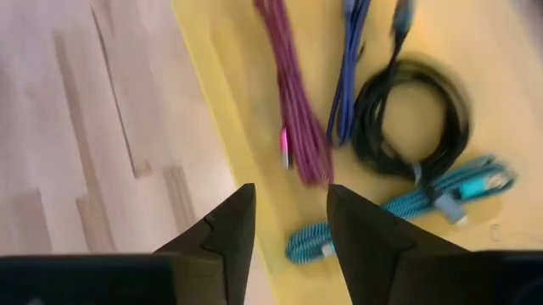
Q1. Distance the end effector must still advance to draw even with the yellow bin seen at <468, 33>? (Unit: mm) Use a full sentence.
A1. The along-axis distance from the fingertips to the yellow bin seen at <468, 33> works out to 140 mm.

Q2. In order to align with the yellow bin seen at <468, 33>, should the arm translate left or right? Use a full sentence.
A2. For alignment with the yellow bin seen at <468, 33>, the direction of travel is right.

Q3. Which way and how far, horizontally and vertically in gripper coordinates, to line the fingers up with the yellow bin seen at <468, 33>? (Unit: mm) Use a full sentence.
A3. The sideways and vertical offset from the gripper's axis to the yellow bin seen at <468, 33> is 147 mm right and 69 mm up.

